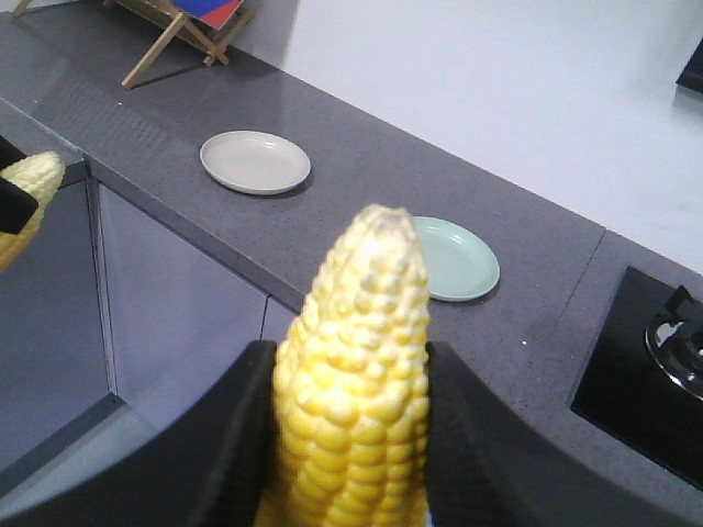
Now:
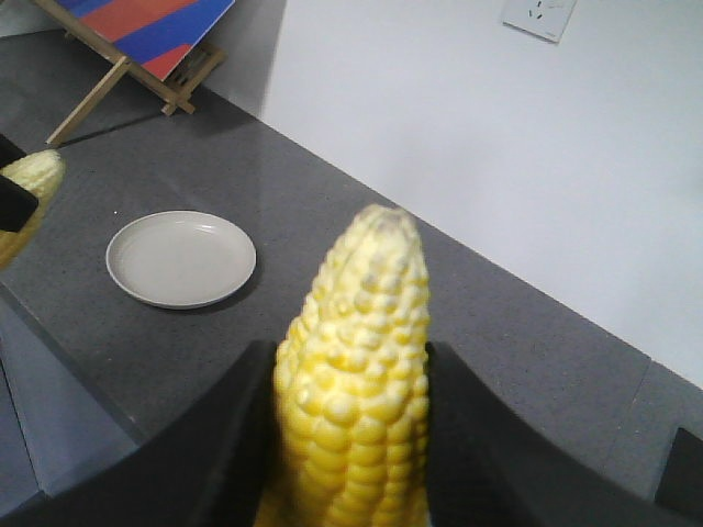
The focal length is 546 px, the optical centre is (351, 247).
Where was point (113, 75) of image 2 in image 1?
[172, 28]
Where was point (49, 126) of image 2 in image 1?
[121, 72]
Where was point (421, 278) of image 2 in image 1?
moved
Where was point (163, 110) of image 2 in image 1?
[204, 61]
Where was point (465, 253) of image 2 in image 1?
[462, 163]
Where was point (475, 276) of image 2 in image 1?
[471, 178]
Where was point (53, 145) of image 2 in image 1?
[127, 87]
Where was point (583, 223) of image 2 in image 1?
[553, 128]
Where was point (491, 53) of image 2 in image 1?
out of view
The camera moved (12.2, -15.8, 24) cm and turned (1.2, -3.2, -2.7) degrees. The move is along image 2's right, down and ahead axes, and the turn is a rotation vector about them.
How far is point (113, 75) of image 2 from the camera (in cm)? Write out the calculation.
In image 1: (172, 28)
Lens distortion: small
Without the rotation = (172, 28) rotated by (-1.2, 3.2, 2.7) degrees = (216, 37)
Disparity in x = 216 - 113 = 103 px
Pixels from centre = 216 - 351 = -135 px
Depth = (focal length * move right - pixels from centre * move ahead) / disparity = (546 * 12.2 - (-135) * 24) / 103 = (6661.2 - (-3240)) / 103 = 9901.2 / 103 = 96.1 cm
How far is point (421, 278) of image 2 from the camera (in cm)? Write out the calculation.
In image 1: it moved, so can't triangulate
Depth: about 10.9 cm
